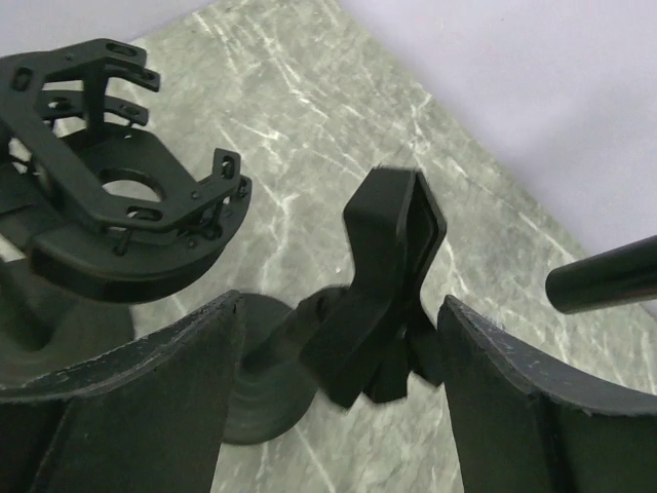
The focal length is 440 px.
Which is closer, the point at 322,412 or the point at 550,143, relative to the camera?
the point at 322,412

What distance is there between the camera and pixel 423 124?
19.93 inches

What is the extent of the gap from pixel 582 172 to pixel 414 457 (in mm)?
391

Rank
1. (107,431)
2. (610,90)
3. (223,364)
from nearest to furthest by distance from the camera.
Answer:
(107,431) → (223,364) → (610,90)

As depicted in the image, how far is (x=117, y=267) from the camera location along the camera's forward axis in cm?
15.2

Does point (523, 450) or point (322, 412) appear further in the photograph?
point (322, 412)

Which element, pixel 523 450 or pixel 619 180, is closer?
pixel 523 450

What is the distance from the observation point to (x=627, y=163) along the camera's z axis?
481 millimetres

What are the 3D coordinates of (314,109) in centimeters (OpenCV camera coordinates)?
(-1.3, -13.9, 45.2)

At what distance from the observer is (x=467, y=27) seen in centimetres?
49.2

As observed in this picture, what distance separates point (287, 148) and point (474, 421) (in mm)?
357

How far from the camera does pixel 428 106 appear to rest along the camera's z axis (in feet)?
1.71

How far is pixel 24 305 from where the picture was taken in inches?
8.56

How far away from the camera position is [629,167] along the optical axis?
1.578 feet

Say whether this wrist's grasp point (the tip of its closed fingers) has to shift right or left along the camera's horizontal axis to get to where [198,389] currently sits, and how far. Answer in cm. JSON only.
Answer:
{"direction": "left", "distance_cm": 3.5}

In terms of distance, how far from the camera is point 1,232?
0.499 ft

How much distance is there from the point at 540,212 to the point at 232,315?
497mm

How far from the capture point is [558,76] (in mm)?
466

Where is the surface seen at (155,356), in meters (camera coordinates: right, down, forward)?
(-0.035, 0.022, 0.091)

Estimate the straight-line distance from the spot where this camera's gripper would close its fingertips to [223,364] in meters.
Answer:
0.04

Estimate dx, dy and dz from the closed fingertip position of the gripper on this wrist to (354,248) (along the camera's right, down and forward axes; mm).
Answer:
(5, -18, 6)

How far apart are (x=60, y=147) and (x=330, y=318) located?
107mm

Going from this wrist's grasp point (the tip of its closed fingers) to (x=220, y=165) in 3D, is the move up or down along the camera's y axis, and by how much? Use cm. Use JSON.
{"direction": "up", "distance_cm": 5.0}

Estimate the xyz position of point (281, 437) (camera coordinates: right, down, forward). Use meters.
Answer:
(-0.034, 0.141, 0.329)

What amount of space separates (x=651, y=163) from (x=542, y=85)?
0.15m

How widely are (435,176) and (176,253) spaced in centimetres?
37.2

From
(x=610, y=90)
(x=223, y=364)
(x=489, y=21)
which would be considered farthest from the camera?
(x=489, y=21)
